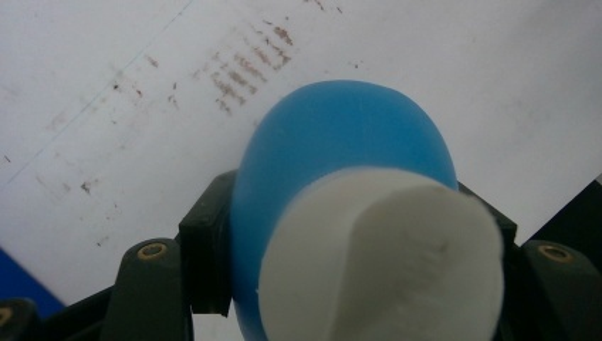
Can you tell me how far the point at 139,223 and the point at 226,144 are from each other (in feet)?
0.29

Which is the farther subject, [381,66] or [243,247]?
[381,66]

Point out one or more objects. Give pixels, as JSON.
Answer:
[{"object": "white cap", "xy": [384, 259]}]

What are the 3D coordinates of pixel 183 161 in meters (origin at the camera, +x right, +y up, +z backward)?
(-0.085, 0.007, -0.224)

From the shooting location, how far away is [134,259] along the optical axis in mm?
67

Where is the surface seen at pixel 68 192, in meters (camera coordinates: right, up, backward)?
(-0.170, -0.016, -0.223)

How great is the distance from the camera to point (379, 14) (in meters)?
0.22

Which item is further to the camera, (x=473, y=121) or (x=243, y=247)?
(x=473, y=121)

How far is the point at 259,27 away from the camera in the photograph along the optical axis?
0.22 meters

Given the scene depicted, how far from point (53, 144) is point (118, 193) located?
0.06 m

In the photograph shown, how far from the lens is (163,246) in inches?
2.84

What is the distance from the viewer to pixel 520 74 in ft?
0.74

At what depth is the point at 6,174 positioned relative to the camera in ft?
0.73

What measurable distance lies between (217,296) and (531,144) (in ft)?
0.83

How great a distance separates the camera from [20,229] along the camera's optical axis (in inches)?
8.82

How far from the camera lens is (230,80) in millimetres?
221

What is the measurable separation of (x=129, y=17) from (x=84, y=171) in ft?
0.38
